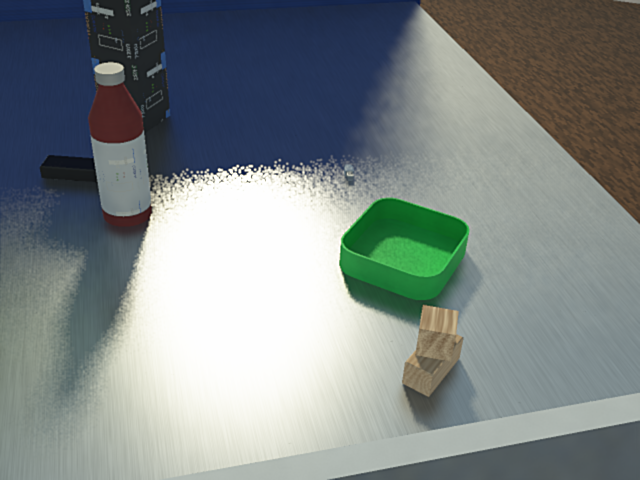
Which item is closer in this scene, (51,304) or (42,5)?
(51,304)

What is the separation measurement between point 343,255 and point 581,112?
2.000 m

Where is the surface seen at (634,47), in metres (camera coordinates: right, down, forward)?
(1.261, -0.772, 3.090)

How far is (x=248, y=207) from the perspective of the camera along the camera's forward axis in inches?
37.50

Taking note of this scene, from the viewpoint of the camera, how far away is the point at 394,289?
82.9cm

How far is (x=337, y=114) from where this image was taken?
116.5 centimetres

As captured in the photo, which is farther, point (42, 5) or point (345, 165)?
point (42, 5)

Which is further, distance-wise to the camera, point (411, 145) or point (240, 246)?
point (411, 145)

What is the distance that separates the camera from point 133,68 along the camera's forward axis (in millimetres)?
1031

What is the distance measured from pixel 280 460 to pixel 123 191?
52.3cm

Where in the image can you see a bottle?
[119, 150]

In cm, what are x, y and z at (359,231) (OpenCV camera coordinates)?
(4.6, -1.0, 89.8)

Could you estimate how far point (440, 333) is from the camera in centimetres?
69.2

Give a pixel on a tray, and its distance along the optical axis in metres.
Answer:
[404, 248], 0.891 metres

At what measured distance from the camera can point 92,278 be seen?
830mm

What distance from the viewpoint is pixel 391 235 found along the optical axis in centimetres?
91.1

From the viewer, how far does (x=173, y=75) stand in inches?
49.35

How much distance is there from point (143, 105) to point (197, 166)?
12.9 centimetres

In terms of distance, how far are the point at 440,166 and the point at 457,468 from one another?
0.651 metres
